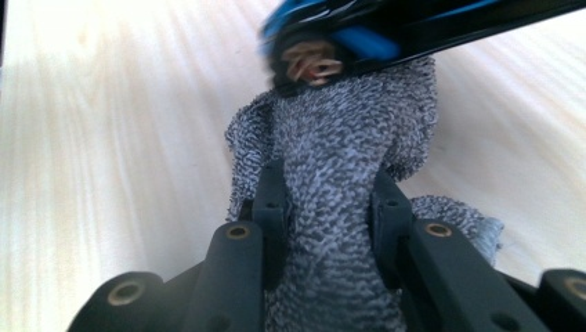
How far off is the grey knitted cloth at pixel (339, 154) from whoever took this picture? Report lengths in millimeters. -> 82mm
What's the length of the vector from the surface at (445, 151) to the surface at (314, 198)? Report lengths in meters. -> 0.091m
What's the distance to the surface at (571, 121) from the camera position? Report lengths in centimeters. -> 13.6cm
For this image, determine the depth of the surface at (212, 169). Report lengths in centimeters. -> 16.1cm
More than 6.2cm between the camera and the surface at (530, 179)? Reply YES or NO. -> YES
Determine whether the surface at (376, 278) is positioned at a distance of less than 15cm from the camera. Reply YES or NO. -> YES
